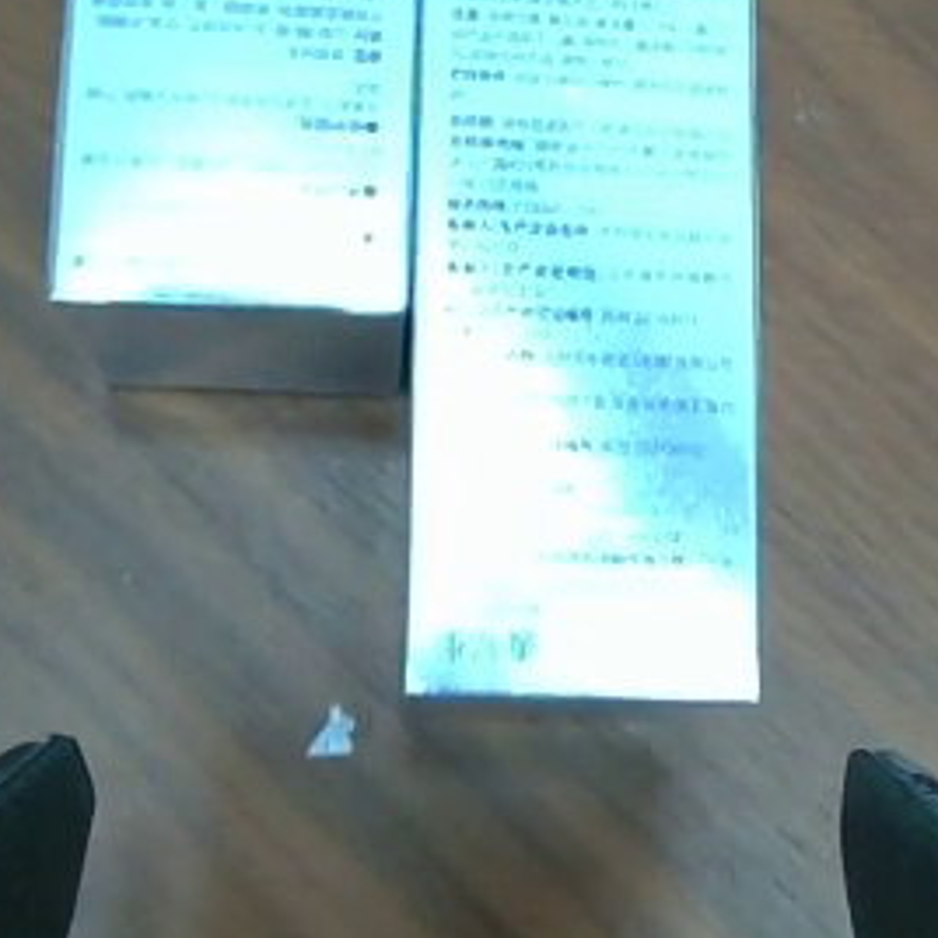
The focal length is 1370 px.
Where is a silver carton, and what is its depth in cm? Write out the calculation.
Position in the image: (586, 362)
Edges: (421, 211), (754, 211)
Size in pixels = 754 - 421 = 333 px
Actual size ~ 4.2 cm
Depth = focal length * actual size / size in pixels = 1370 * 4.2 / 333 = 17.3 cm
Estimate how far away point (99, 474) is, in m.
0.20
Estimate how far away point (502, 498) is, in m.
0.16
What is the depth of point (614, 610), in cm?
16.2
